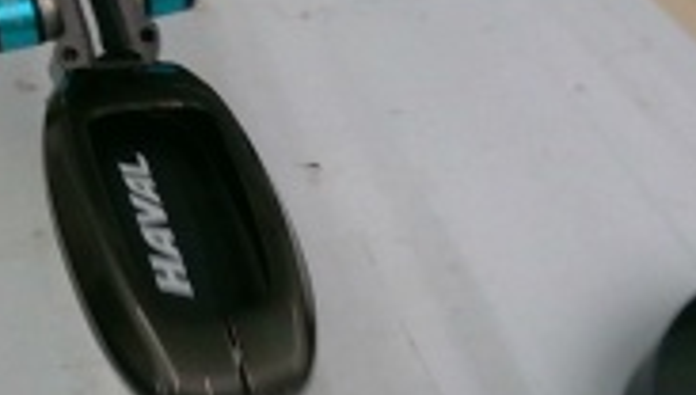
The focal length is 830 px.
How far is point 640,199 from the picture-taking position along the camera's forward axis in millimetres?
383

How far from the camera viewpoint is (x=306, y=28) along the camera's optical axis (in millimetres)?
434

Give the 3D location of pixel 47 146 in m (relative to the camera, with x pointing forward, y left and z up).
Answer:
(0.153, 0.057, 0.010)

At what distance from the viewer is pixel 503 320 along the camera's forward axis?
1.048 ft

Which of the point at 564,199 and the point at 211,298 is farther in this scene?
the point at 564,199

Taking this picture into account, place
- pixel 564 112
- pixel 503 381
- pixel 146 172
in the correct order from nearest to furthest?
pixel 146 172 → pixel 503 381 → pixel 564 112

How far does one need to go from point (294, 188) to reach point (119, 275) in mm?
220

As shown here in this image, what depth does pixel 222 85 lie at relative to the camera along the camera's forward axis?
389 mm

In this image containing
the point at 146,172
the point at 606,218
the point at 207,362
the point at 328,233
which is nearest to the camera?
the point at 207,362

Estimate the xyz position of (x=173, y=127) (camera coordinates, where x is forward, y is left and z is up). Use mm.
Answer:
(163, 35, 14)

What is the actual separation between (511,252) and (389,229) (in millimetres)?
50

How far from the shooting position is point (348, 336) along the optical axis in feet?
0.99

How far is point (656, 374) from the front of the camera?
28.0 centimetres

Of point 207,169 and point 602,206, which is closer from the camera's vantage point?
point 207,169

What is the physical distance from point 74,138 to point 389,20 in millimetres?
318

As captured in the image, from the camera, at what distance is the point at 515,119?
0.41 m

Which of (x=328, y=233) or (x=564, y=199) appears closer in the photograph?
(x=328, y=233)

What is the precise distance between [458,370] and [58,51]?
184 mm

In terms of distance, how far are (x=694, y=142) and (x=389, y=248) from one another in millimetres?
175

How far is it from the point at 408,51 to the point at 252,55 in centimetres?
8.2

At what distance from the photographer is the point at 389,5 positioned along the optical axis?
1.516 feet

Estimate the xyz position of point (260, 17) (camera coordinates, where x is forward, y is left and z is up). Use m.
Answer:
(0.434, 0.047, 0.095)

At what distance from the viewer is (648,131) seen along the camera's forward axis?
0.42m
